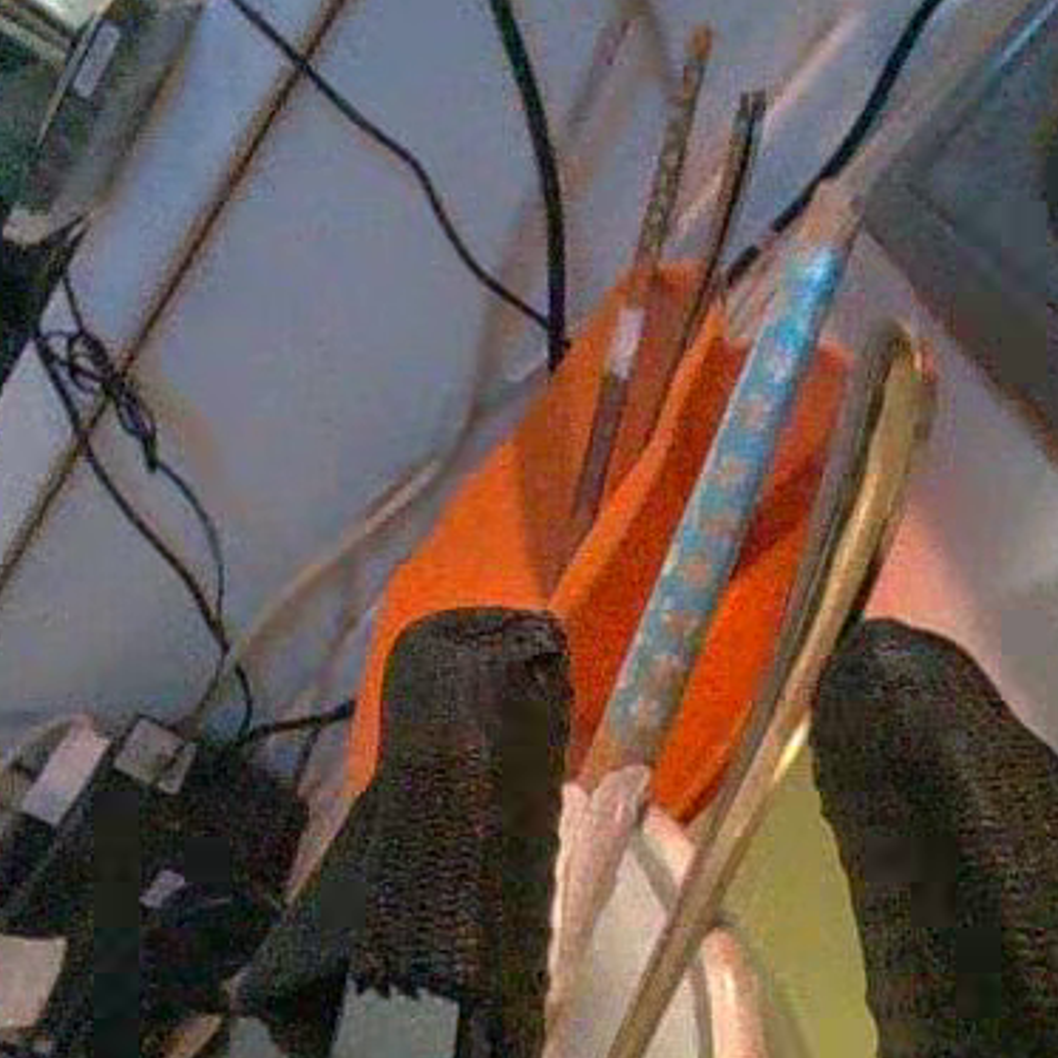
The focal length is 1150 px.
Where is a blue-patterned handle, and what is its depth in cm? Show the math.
Pixel: (702, 554)
Opposite edges: (619, 764), (825, 245)
Size in pixels = √((825 − 619)² + (764 − 245)²) = 558 px
Physical size ≈ 6.8 cm
Depth = focal length × physical size ÷ size in pixels = 1150 × 6.8 ÷ 558 = 14.0 cm
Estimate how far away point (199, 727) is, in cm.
59.9
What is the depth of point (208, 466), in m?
0.537
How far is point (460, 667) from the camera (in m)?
0.087
